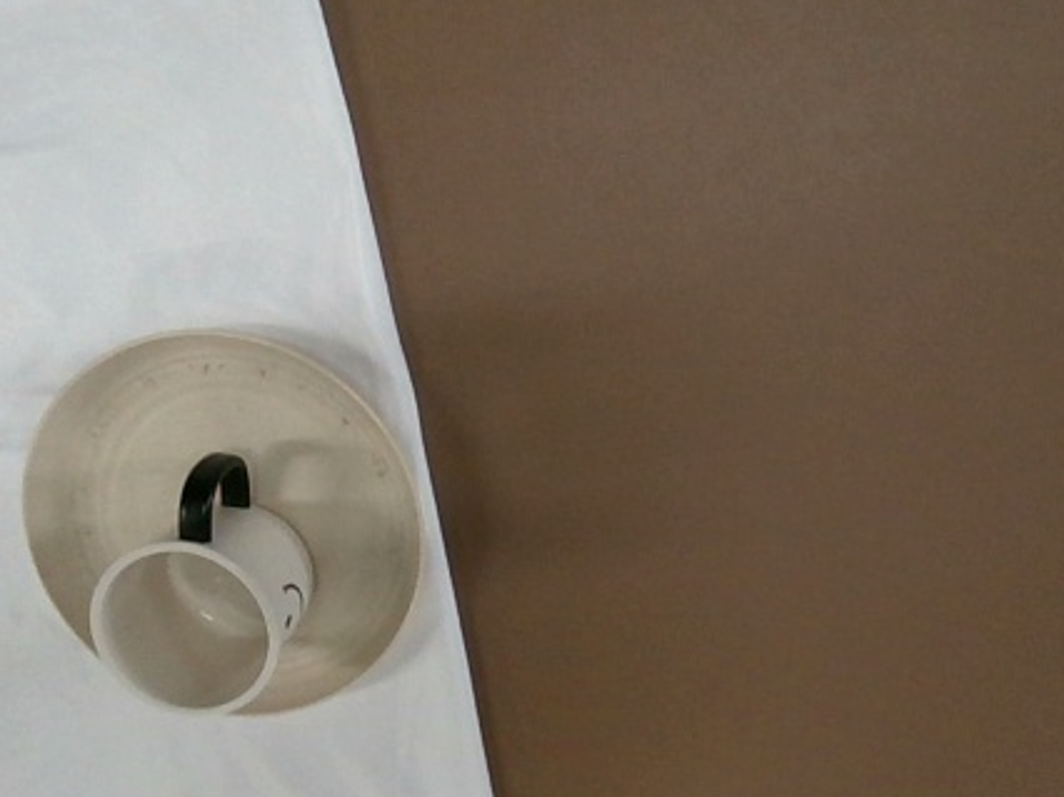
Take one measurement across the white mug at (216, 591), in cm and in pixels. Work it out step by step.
Physical size: about 11.4 cm
Opposite edges: (136, 685), (279, 518)
Size in pixels = sqrt((279 - 136)^2 + (685 - 518)^2) = 220 px
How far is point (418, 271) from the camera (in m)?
0.52
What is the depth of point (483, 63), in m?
0.48
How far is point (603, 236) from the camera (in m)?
0.51
